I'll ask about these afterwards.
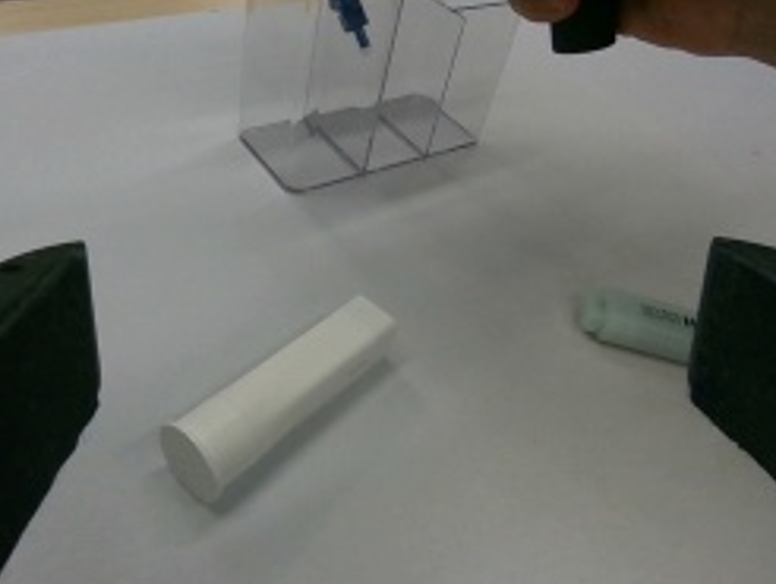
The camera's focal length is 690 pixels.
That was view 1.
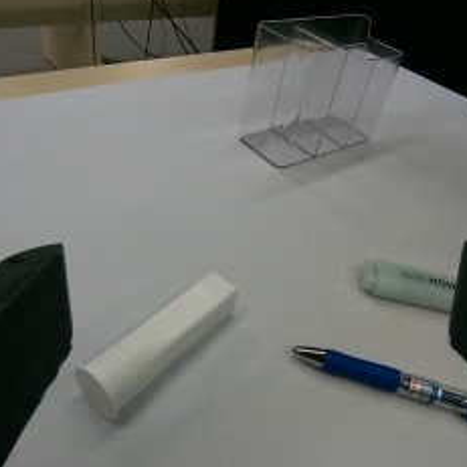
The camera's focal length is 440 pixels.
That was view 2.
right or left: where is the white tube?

left

